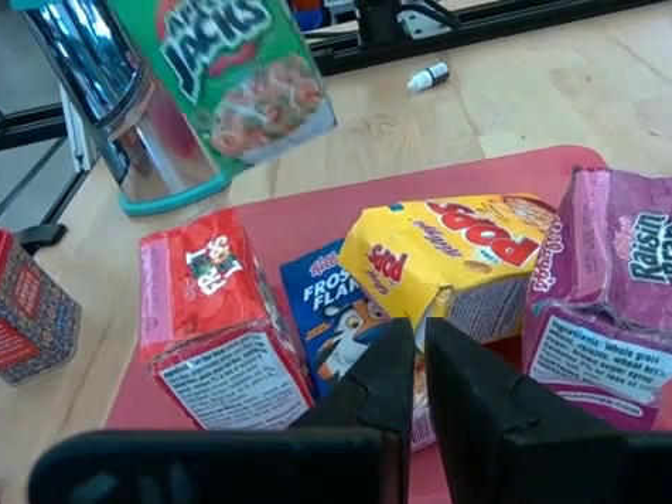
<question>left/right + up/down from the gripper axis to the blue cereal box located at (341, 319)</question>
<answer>Left by 2.5 centimeters, down by 5.8 centimeters.</answer>
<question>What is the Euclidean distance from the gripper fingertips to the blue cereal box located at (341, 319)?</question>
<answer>13.2 centimeters.</answer>
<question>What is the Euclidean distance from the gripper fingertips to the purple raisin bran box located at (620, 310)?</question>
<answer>5.8 centimeters.</answer>
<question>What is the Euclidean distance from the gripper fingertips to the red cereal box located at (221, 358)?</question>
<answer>7.1 centimeters.</answer>
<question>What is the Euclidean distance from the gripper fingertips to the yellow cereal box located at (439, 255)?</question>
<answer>9.4 centimeters.</answer>
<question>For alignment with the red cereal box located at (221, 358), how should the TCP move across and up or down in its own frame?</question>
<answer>Left by 5.9 centimeters, down by 2.7 centimeters.</answer>
